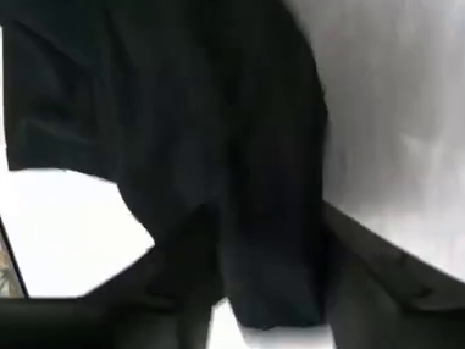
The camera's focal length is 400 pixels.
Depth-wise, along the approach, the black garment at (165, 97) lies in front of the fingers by 6.1 cm.
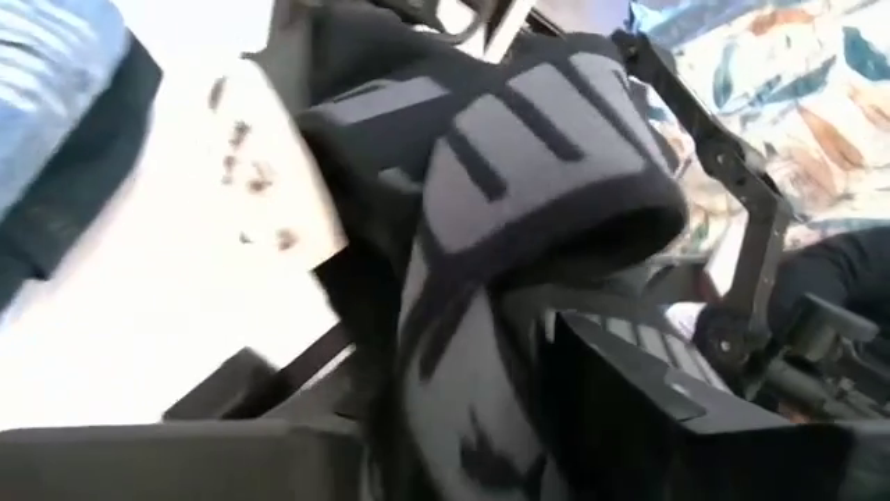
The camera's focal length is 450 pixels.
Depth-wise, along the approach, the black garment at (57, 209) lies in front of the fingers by 21.6 cm.
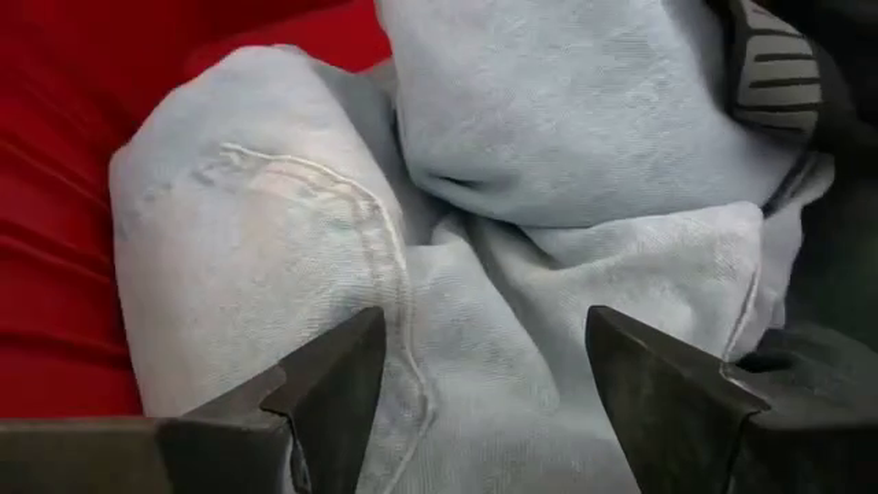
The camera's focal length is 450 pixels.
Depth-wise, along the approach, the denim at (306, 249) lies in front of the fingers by 1.4 cm.
